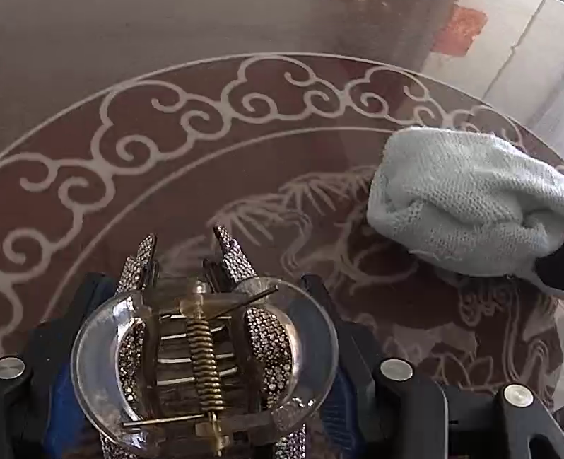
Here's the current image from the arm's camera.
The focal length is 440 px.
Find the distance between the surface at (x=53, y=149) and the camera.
It's about 14.1 centimetres away.
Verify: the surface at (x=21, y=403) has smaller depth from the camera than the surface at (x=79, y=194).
yes
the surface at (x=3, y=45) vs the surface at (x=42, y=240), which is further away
The surface at (x=3, y=45), by depth.
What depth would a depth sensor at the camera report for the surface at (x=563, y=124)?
It's about 24.5 centimetres away.
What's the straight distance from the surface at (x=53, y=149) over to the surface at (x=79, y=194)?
Close to 2.3 centimetres.
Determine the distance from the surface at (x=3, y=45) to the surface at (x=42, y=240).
11.1 centimetres or so.
